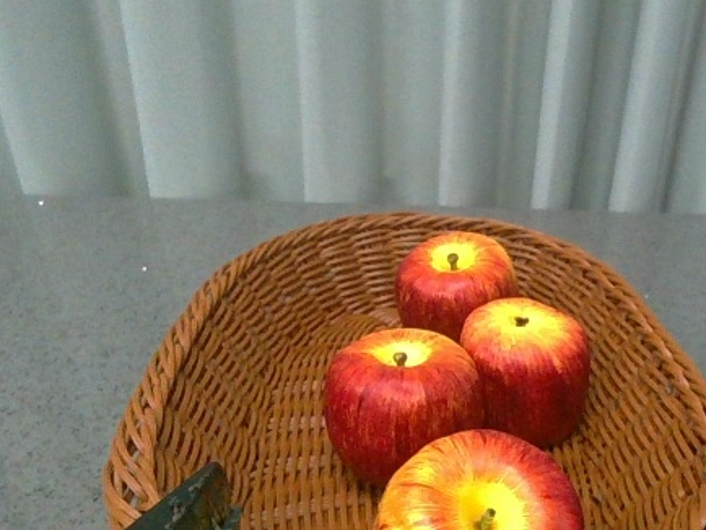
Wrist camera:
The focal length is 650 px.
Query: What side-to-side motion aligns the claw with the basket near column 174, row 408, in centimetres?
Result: Left 11.6 centimetres
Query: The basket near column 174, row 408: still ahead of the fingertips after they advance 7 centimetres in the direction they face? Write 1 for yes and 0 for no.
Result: 1
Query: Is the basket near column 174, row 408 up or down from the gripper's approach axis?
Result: Down
